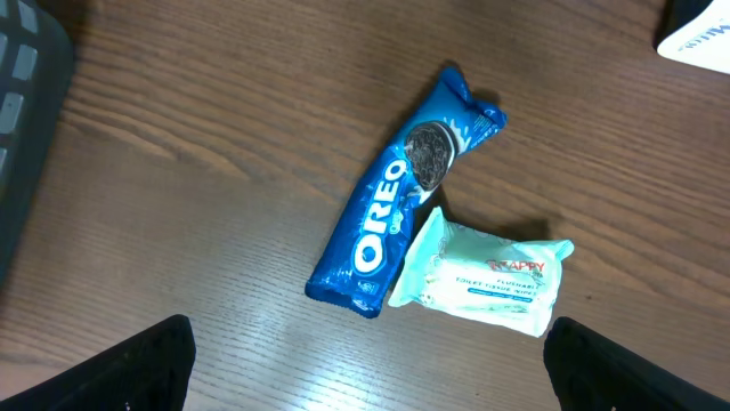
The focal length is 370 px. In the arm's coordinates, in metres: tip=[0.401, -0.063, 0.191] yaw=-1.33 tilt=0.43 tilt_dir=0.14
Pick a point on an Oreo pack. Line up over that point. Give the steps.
Oreo pack: at (398, 206)
Where the gripper would land: (355, 245)
Error right in the image ≈ 0.030 m
Error up in the image ≈ 0.029 m
Image right, in the arm's axes = (cos(yaw), sin(yaw)) = (cos(-1.33), sin(-1.33)) = (0.238, -0.971)
Image up, in the arm's axes = (-sin(yaw), cos(yaw)) = (0.971, 0.238)
Move = error right · image right + error up · image up = 0.030 · (0.238, -0.971) + 0.029 · (0.971, 0.238) = (0.035, -0.022) m
Target = tip + move = (0.401, -0.063) + (0.035, -0.022) = (0.436, -0.085) m
Length of the move = √(0.035² + (-0.022)²) = 0.041 m
Lined up before moving (within 0.02 m)? 0.041 ≥ 0.02, so no
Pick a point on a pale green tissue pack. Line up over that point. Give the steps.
Pale green tissue pack: at (485, 280)
Where the gripper would land: (355, 245)
Error right in the image ≈ 0.092 m
Error up in the image ≈ -0.023 m
Image right, in the arm's axes = (cos(yaw), sin(yaw)) = (cos(-1.33), sin(-1.33)) = (0.238, -0.971)
Image up, in the arm's axes = (-sin(yaw), cos(yaw)) = (0.971, 0.238)
Move = error right · image right + error up · image up = 0.092 · (0.238, -0.971) + (-0.023) · (0.971, 0.238) = (0.000, -0.095) m
Target = tip + move = (0.401, -0.063) + (0.000, -0.095) = (0.401, -0.158) m
Length of the move = √(0.000² + (-0.095)²) = 0.095 m
Lined up before moving (within 0.02 m)? 0.095 ≥ 0.02, so no
